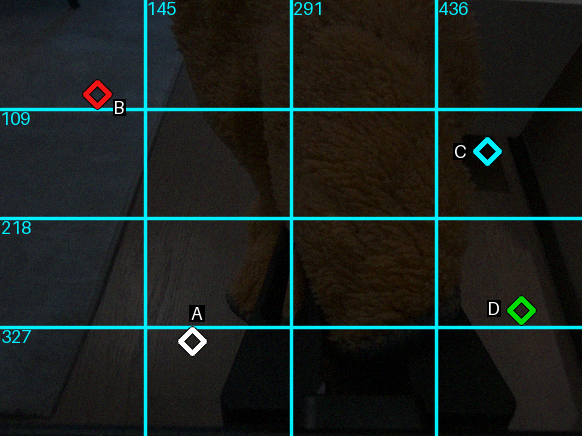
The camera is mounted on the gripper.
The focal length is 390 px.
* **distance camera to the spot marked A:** 28.6 inches
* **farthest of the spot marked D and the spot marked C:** The spot marked C
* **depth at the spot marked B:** 42.3 inches
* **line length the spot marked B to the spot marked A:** 28.9 inches
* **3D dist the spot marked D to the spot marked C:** 17.0 inches
